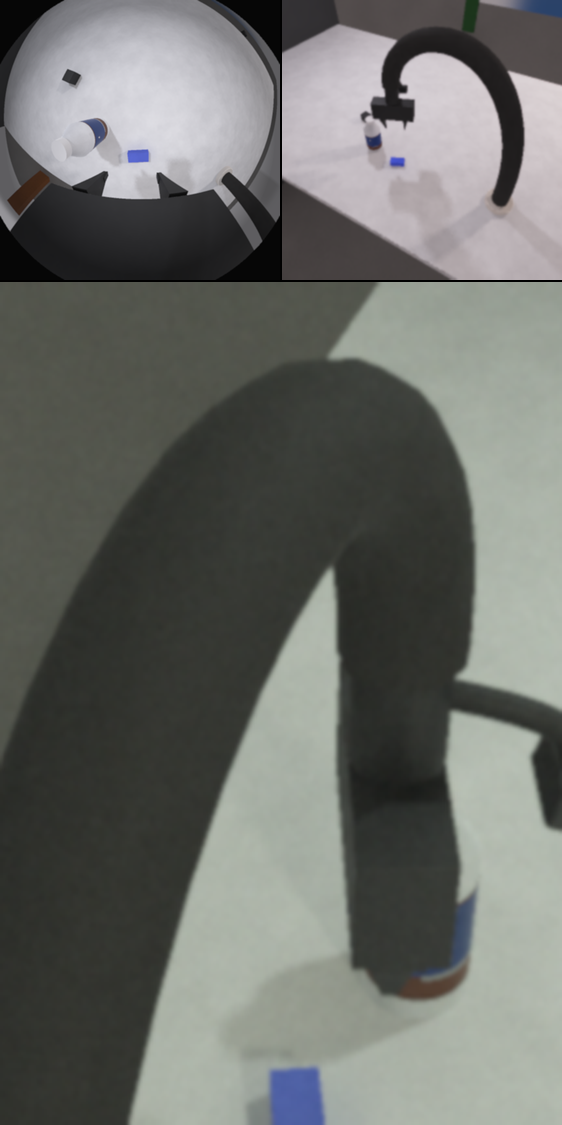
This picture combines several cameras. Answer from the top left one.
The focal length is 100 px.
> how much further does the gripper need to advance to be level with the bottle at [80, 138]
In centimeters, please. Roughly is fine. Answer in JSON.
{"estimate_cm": 2}
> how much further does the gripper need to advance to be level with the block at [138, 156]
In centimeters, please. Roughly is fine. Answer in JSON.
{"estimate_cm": 12}
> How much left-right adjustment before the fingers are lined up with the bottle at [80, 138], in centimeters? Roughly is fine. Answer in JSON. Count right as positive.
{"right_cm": -8}
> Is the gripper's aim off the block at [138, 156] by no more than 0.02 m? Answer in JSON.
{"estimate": false}
